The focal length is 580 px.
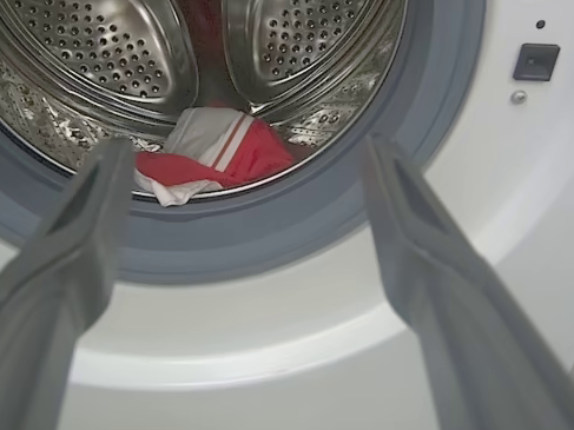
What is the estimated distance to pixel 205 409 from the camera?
45.0cm

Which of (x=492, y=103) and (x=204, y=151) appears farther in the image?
(x=204, y=151)

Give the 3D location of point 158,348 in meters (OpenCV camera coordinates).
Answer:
(-0.093, 0.094, 0.431)

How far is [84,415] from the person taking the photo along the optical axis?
0.44 meters

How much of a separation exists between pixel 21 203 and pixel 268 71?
42.6 cm

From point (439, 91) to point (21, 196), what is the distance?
10.42 inches

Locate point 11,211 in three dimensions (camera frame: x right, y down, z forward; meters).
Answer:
(-0.169, -0.002, 0.350)

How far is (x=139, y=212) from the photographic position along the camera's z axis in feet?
1.39

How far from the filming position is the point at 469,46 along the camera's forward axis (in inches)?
12.35

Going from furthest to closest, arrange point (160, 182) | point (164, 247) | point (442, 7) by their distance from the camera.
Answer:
point (160, 182)
point (164, 247)
point (442, 7)

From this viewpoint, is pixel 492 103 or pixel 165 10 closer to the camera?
pixel 492 103

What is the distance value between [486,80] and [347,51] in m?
0.39

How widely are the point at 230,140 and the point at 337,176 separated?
0.15 metres

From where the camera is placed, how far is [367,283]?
41.7 cm

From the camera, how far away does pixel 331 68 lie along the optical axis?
71.0 centimetres

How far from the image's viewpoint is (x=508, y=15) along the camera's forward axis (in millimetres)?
307

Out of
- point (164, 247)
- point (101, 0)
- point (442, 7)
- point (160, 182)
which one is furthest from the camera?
point (101, 0)

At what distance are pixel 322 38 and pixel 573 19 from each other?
42.1cm

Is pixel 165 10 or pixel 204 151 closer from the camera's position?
pixel 204 151

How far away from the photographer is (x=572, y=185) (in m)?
0.36

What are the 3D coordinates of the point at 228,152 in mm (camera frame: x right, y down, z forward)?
(-53, -56, 513)

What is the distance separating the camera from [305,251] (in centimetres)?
39.0

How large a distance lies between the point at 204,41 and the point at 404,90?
0.40 metres
